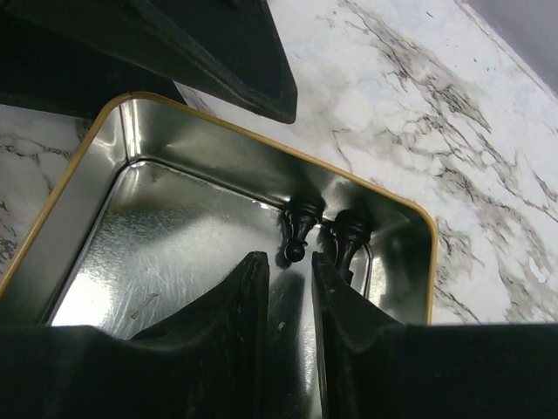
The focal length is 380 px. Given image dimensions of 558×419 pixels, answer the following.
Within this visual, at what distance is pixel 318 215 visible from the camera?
0.544 feet

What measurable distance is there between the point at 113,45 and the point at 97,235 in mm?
89

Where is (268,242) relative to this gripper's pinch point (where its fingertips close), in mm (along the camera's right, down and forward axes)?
(-8, -6, 15)

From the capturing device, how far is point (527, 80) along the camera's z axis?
0.258 metres

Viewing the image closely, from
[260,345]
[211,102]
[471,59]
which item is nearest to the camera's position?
[260,345]

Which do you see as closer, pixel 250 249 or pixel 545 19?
pixel 250 249

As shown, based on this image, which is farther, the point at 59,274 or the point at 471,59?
the point at 471,59

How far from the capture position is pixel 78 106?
13.0cm

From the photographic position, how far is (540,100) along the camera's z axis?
0.256m

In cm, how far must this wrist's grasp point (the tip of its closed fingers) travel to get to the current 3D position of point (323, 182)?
3.4

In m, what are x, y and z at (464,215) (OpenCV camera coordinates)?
(0.102, 0.003, 0.202)

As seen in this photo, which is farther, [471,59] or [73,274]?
[471,59]

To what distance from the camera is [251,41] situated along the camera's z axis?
101 mm

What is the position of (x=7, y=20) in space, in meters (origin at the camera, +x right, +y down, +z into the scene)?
(-0.079, -0.055, 0.115)

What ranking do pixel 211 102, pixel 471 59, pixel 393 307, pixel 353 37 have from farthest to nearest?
1. pixel 471 59
2. pixel 353 37
3. pixel 211 102
4. pixel 393 307

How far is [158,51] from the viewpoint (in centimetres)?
7.7

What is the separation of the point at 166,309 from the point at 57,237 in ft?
0.148

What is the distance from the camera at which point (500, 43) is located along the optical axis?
26.2 cm

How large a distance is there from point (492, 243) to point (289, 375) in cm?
13.3

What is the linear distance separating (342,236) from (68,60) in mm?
121

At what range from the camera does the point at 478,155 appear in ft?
0.719

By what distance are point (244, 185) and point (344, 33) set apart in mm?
118

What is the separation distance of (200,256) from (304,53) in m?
0.123

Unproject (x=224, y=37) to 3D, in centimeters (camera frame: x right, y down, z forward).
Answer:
(-1.3, -4.1, 9.2)

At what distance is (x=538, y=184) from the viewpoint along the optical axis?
0.228 m

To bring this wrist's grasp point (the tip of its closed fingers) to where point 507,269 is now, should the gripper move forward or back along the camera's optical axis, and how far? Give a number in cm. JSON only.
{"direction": "forward", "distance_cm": 5.1}

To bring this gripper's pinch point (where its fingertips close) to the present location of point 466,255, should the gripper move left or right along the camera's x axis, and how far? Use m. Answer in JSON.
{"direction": "right", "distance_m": 0.095}
